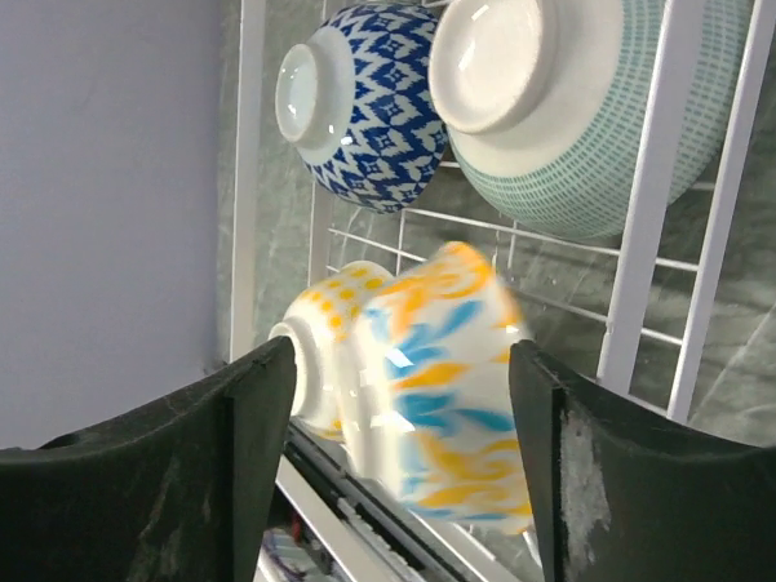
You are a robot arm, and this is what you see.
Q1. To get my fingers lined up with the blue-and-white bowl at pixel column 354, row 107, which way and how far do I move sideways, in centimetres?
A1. 3.0 centimetres left.

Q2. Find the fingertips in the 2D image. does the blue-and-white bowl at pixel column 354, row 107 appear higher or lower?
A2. Higher.

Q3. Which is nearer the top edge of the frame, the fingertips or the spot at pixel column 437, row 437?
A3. The fingertips.

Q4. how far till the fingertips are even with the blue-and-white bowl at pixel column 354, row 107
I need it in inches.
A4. ~5.4 inches.

